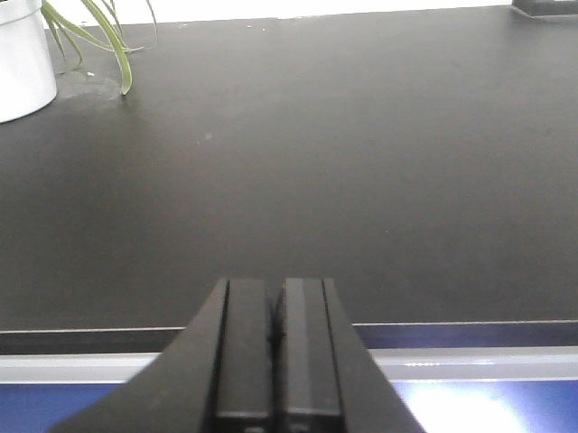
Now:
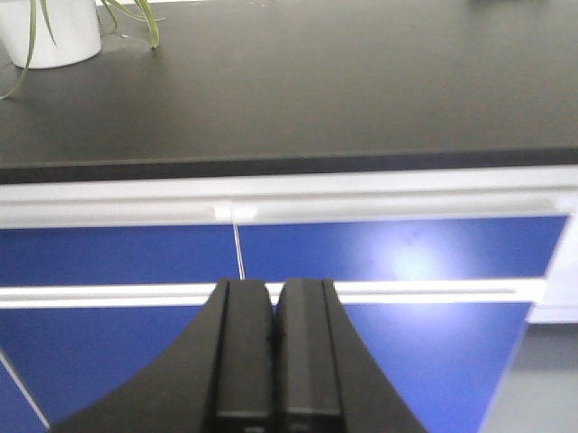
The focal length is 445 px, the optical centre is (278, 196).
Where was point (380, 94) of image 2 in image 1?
[441, 181]
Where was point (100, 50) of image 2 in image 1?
[55, 97]
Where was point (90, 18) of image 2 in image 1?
[37, 57]
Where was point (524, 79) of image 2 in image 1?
out of view
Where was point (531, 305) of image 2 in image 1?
out of view
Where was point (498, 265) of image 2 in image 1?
out of view
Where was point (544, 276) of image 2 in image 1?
out of view
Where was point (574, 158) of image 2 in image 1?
out of view
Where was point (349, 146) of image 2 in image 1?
[417, 299]
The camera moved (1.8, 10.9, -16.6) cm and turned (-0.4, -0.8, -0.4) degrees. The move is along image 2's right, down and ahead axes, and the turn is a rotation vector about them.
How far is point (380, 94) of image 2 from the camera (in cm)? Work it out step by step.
Match in image 1: (441, 181)
Lens distortion: small
Corrected for the turn = (441, 181) rotated by (0.4, 0.8, 0.4) degrees = (448, 179)
Disparity in y = 179 - 94 = 85 px
Pixels from centre = 179 - 196 = -17 px
Depth = (focal length × move down - pixels from centre × move ahead) / disparity = (445 × 10.9 - (-17) × (-16.6)) / 85 = (4850.5 - 282.2) / 85 = 4568.3 / 85 = 53.7 cm
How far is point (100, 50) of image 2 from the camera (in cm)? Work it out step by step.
Match in image 1: (55, 97)
Lens distortion: small
Corrected for the turn = (55, 97) rotated by (0.4, 0.8, 0.4) degrees = (63, 93)
Disparity in y = 93 - 50 = 43 px
Pixels from centre = 93 - 196 = -103 px
Depth = (focal length × move down - pixels from centre × move ahead) / disparity = (445 × 10.9 - (-103) × (-16.6)) / 43 = (4850.5 - 1709.8) / 43 = 3140.7 / 43 = 73.0 cm
